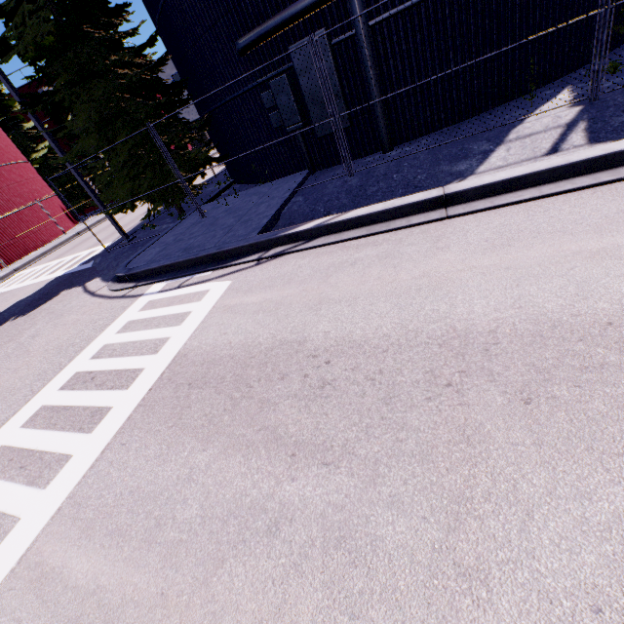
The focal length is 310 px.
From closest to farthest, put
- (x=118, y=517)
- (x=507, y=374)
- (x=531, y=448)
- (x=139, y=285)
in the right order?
(x=531, y=448) < (x=507, y=374) < (x=118, y=517) < (x=139, y=285)

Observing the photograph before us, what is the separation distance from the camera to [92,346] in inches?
249

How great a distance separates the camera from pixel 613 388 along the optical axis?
2281 millimetres

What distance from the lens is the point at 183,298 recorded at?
6539 millimetres

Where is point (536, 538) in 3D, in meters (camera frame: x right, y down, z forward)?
(1.31, 1.32, 1.82)

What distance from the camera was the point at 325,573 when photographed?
2.05 meters

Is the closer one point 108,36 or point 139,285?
point 139,285

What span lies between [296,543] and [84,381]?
4863 millimetres

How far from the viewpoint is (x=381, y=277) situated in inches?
177

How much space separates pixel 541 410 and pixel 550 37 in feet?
35.3

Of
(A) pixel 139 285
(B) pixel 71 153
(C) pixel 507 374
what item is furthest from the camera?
(B) pixel 71 153

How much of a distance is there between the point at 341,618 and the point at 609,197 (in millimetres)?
5382

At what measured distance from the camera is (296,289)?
5121mm

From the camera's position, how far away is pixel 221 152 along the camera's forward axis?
13.9m

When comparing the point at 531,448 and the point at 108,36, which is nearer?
the point at 531,448

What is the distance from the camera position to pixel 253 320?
4848mm

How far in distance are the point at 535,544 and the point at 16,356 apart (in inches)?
402

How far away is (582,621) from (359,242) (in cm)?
497

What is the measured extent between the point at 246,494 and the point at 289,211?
706 cm

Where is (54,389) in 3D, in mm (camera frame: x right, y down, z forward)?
(-4527, 1361, 5477)

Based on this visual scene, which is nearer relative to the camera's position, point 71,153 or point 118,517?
point 118,517

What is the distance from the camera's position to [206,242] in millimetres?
8289

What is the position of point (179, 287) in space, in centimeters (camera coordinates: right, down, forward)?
(-303, -57, 716)
